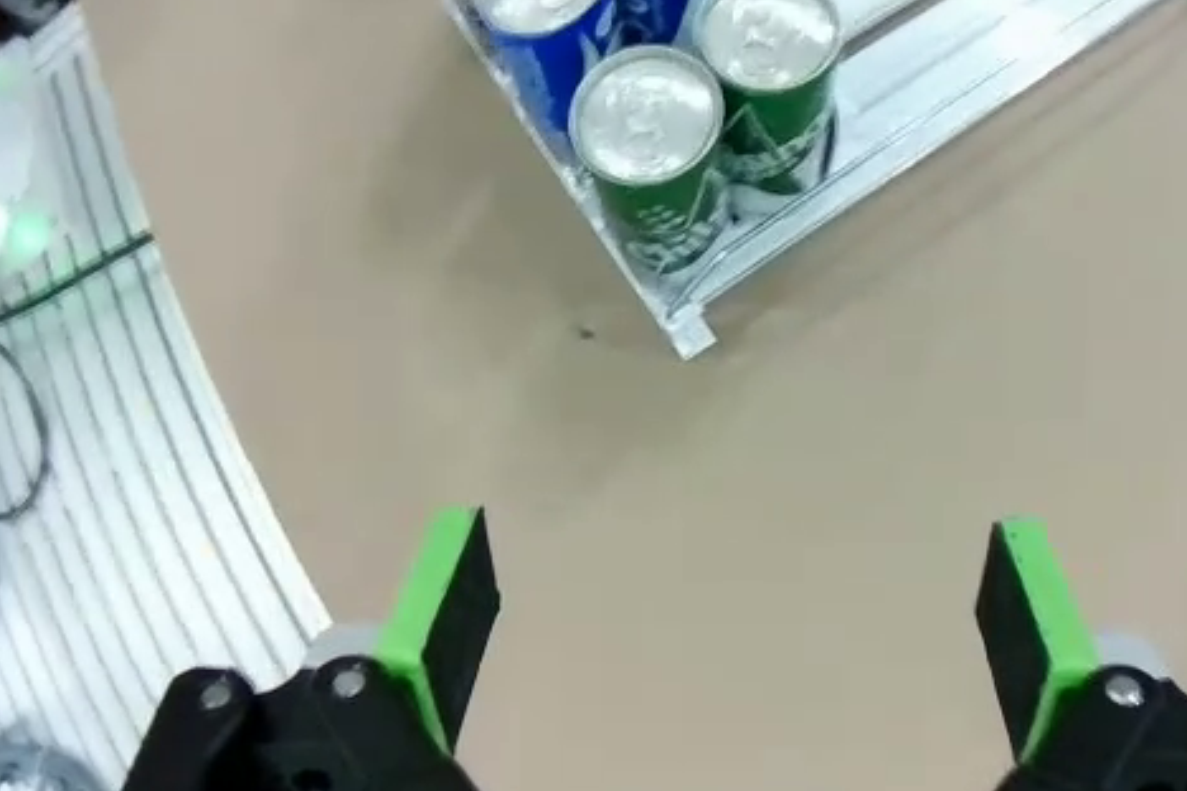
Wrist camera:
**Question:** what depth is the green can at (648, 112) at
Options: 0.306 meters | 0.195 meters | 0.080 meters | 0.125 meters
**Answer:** 0.306 meters

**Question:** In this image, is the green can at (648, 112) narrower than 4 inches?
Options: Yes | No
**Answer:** Yes

